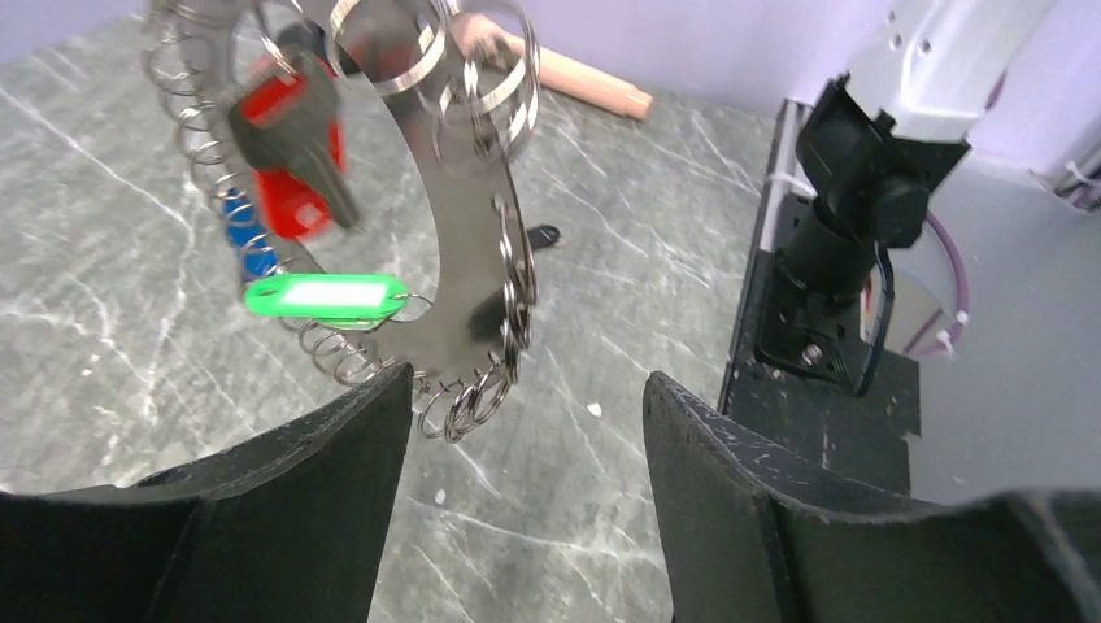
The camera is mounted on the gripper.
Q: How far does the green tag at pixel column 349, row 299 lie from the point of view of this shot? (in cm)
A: About 17.3 cm
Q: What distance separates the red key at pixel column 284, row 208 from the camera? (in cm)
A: About 15.9 cm
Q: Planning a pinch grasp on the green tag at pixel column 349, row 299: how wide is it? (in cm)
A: About 1.4 cm
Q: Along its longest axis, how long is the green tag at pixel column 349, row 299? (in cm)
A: About 4.7 cm
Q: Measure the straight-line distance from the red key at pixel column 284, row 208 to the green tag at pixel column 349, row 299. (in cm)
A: About 3.2 cm
